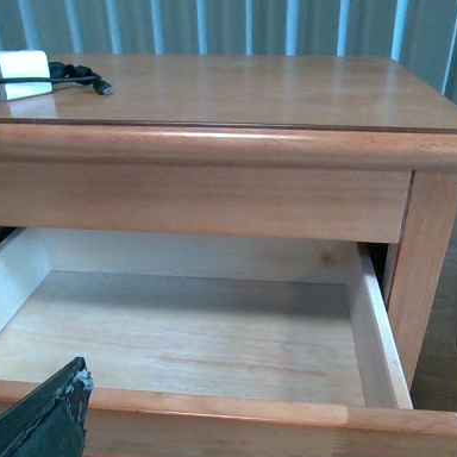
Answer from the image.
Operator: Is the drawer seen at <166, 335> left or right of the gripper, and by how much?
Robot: 0.075 m to the left
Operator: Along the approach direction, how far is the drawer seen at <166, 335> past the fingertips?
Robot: ~0.279 m
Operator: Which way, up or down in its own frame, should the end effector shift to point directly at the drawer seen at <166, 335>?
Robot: down
